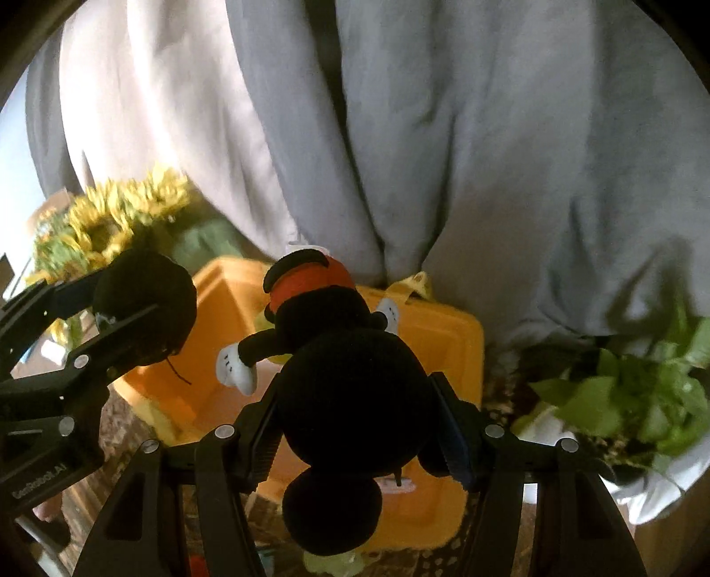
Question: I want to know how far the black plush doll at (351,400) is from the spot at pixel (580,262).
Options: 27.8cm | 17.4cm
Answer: 27.8cm

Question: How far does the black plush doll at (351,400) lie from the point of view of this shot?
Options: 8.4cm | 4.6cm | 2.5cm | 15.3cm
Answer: 8.4cm

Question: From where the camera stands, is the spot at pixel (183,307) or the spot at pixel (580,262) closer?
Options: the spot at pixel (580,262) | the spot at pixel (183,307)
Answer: the spot at pixel (183,307)

